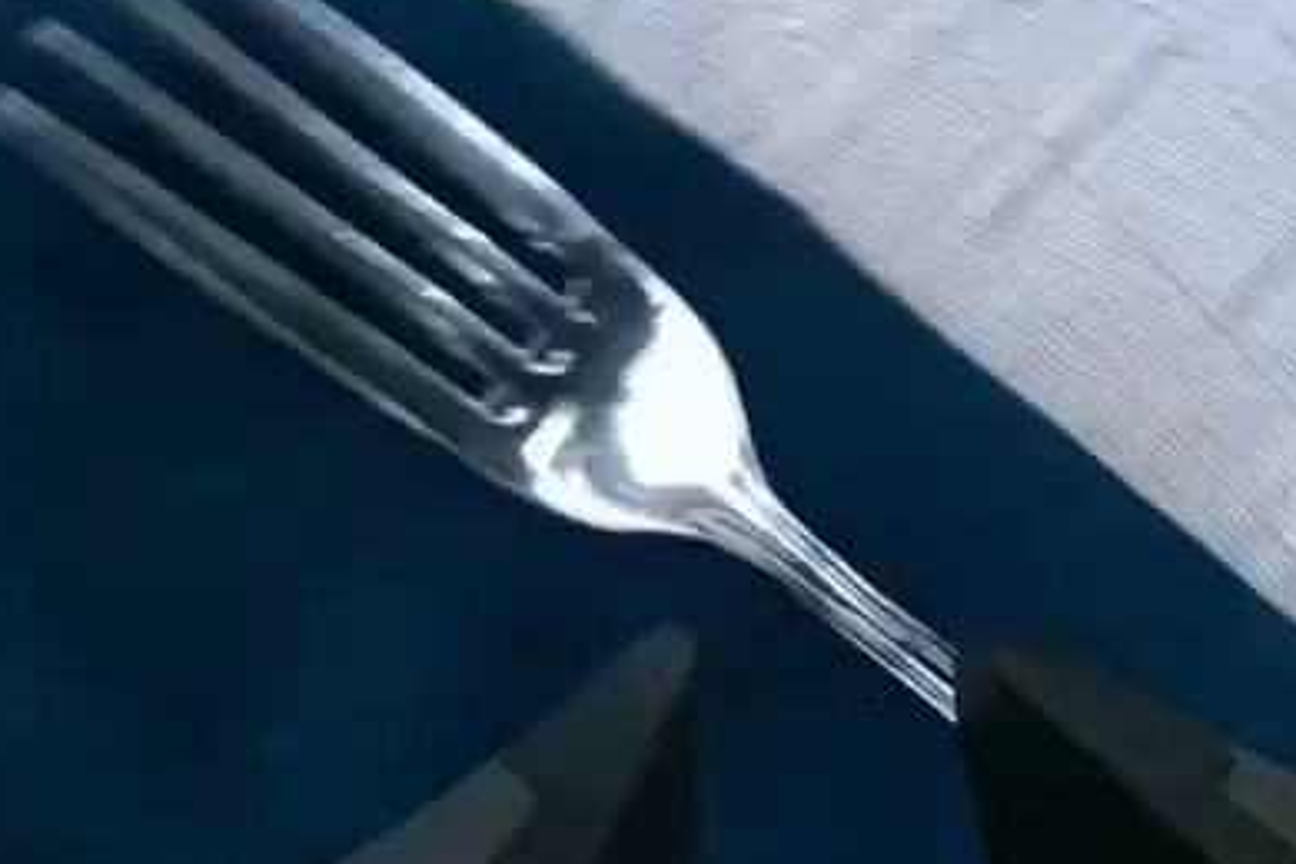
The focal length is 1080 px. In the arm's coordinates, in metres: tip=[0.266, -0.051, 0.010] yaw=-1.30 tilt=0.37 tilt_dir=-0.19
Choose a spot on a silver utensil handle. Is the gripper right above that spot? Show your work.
Silver utensil handle: at (759, 530)
Going straight down, the gripper lands at: (805, 647)
Offset right in the picture ≈ -0.005 m
Offset up in the picture ≈ 0.013 m
Picture right, in the arm's axes = (cos(yaw), sin(yaw)) = (cos(-1.30), sin(-1.30)) = (0.267, -0.964)
Picture up, in the arm's axes = (-sin(yaw), cos(yaw)) = (0.964, 0.267)
Move = offset right · picture right + offset up · picture up = -0.005 · (0.267, -0.964) + 0.013 · (0.964, 0.267) = (0.011, 0.008) m
Target = tip + move = (0.266, -0.051) + (0.011, 0.008) = (0.277, -0.043) m
Length of the move = √(0.011² + 0.008²) = 0.014 m
Lined up (within 0.02 m)? 0.014 < 0.02, so yes
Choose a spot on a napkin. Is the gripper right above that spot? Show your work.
Napkin: at (174, 616)
Going straight down, the gripper lands at: (805, 647)
Offset right in the picture ≈ -0.067 m
Offset up in the picture ≈ 0.004 m
Picture right, in the arm's axes = (cos(yaw), sin(yaw)) = (cos(-1.30), sin(-1.30)) = (0.267, -0.964)
Picture up, in the arm's axes = (-sin(yaw), cos(yaw)) = (0.964, 0.267)
Move = offset right · picture right + offset up · picture up = -0.067 · (0.267, -0.964) + 0.004 · (0.964, 0.267) = (-0.014, 0.066) m
Target = tip + move = (0.266, -0.051) + (-0.014, 0.066) = (0.252, 0.015) m
Length of the move = √((-0.014)² + 0.066²) = 0.067 m
Lined up (within 0.02 m)? 0.067 ≥ 0.02, so no
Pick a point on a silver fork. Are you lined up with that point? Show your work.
Silver fork: at (596, 420)
Going straight down, the gripper lands at: (805, 647)
Offset right in the picture ≈ -0.023 m
Offset up in the picture ≈ 0.025 m
Picture right, in the arm's axes = (cos(yaw), sin(yaw)) = (cos(-1.30), sin(-1.30)) = (0.267, -0.964)
Picture up, in the arm's axes = (-sin(yaw), cos(yaw)) = (0.964, 0.267)
Move = offset right · picture right + offset up · picture up = -0.023 · (0.267, -0.964) + 0.025 · (0.964, 0.267) = (0.018, 0.029) m
Target = tip + move = (0.266, -0.051) + (0.018, 0.029) = (0.284, -0.022) m
Length of the move = √(0.018² + 0.029²) = 0.034 m
Lined up (within 0.02 m)? 0.034 ≥ 0.02, so no
